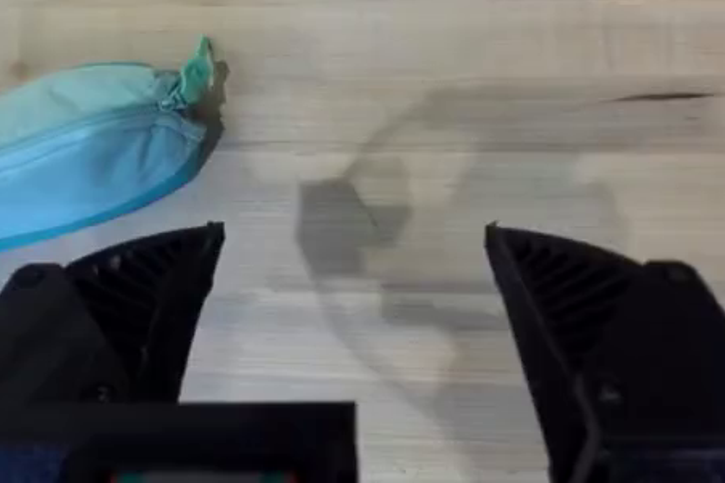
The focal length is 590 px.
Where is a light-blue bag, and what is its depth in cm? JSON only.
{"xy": [76, 148], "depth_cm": 30.5}
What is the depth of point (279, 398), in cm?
38.3
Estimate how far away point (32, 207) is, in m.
0.334
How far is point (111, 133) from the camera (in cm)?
30.8
